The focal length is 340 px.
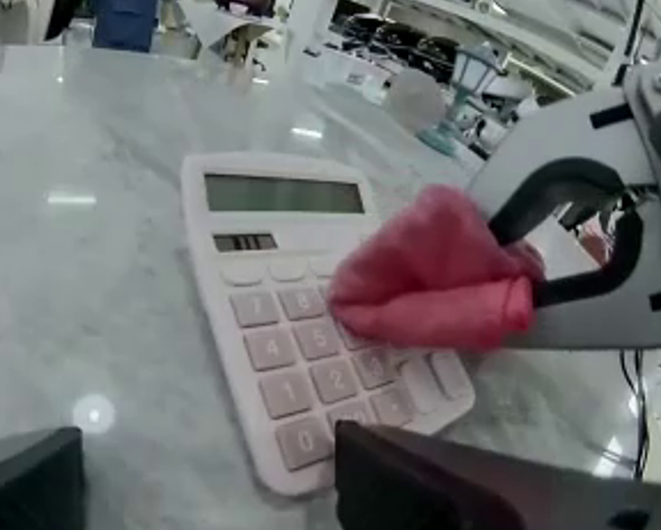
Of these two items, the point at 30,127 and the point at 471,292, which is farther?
the point at 30,127

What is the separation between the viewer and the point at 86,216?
0.150 m

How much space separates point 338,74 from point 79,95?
2490 mm

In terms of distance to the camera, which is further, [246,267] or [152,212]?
[152,212]

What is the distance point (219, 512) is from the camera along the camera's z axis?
9.2cm

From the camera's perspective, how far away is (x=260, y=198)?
168mm

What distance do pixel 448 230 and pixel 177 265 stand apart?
0.394ft

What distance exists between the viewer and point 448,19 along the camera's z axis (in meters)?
1.996

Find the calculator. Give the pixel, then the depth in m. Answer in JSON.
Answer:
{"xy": [288, 283], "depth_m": 0.149}

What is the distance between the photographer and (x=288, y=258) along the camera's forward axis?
15.9 centimetres

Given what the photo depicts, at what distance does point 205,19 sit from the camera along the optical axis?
147.4 cm

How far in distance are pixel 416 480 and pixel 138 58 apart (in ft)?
1.835

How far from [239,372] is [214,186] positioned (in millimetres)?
87

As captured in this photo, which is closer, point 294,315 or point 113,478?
point 113,478

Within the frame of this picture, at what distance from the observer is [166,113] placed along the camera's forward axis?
0.939 feet

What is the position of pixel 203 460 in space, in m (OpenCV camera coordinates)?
(-0.038, 0.066, 0.101)

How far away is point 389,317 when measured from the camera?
13.6 cm

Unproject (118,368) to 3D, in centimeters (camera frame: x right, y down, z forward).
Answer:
(-7.5, 3.9, 10.7)
